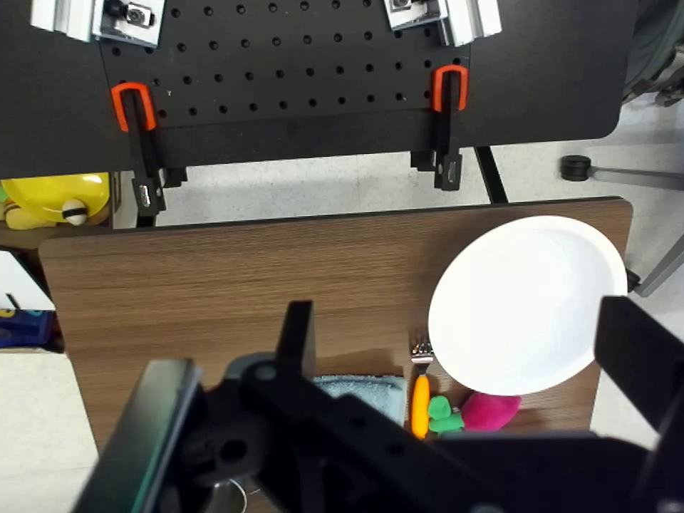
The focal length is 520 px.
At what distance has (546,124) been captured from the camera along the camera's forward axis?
49.1 centimetres

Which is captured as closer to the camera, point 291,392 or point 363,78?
point 291,392

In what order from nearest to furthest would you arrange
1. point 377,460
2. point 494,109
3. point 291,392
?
point 377,460
point 291,392
point 494,109

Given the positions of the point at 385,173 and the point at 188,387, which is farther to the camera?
the point at 385,173

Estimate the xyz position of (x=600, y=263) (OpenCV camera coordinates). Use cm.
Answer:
(27.1, 0.7, 53.4)

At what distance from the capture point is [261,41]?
1.422 feet

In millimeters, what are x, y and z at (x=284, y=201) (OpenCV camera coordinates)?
(-142, -136, 1315)

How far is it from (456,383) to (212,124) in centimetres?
42.1

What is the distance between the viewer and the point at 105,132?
0.460m

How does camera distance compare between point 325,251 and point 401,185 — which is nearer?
point 325,251

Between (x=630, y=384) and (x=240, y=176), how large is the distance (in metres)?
1.208

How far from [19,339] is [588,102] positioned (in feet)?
3.981

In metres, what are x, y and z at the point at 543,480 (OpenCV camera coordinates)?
(0.033, 0.036, 0.083)

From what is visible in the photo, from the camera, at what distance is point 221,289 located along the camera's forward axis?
1.866ft

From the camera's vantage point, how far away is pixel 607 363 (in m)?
0.151

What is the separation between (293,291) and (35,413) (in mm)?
1345

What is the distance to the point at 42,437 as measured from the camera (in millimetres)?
1592

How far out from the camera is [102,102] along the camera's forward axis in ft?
1.474

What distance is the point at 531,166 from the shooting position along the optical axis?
1.353 meters

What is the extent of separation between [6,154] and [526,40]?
1.512ft

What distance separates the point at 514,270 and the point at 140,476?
544 mm

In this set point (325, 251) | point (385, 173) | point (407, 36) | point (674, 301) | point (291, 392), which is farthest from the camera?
point (674, 301)

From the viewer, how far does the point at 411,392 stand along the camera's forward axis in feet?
2.139
